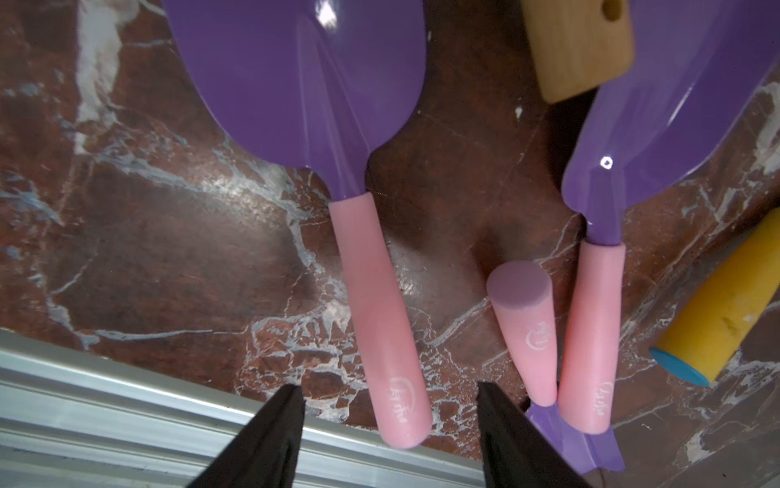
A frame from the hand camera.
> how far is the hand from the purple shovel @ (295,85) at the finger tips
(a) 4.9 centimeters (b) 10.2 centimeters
b
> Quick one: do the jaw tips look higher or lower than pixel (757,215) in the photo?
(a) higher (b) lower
b
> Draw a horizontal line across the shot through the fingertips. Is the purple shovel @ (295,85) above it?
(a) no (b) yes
b
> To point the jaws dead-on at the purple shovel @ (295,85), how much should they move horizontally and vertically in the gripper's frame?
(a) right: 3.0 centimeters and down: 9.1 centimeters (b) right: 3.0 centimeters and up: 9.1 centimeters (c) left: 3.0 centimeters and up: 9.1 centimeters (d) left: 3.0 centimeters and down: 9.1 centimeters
c
